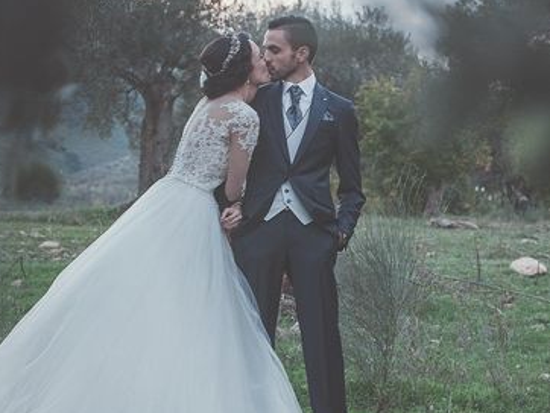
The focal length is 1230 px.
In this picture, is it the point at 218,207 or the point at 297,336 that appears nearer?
the point at 218,207

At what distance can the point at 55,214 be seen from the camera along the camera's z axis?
112 cm

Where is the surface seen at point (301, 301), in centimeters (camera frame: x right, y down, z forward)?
(12, 44, 561)

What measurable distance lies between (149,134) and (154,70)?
0.45m

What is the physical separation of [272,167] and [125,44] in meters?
4.40

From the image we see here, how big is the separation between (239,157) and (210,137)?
0.20m

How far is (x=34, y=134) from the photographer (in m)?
0.99

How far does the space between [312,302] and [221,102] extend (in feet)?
3.30

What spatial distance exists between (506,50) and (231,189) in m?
4.47

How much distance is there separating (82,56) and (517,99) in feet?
1.46

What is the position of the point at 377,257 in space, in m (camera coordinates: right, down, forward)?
(0.63, 0.31, 7.53)

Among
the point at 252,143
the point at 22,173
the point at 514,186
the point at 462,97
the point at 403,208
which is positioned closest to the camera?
the point at 22,173

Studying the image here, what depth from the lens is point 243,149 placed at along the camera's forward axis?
550 centimetres

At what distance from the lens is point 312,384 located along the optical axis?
18.6 feet

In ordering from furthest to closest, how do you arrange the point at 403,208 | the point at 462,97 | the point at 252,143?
1. the point at 403,208
2. the point at 252,143
3. the point at 462,97

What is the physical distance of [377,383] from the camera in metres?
7.64

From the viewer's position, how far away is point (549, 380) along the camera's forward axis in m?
8.27

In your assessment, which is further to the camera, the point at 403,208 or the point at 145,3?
the point at 403,208

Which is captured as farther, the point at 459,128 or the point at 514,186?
the point at 514,186

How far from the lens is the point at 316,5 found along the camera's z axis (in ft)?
4.03

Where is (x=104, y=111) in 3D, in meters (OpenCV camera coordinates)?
(-0.15, -0.09, 1.11)

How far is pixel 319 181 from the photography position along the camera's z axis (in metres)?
5.47

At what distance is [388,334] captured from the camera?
758cm
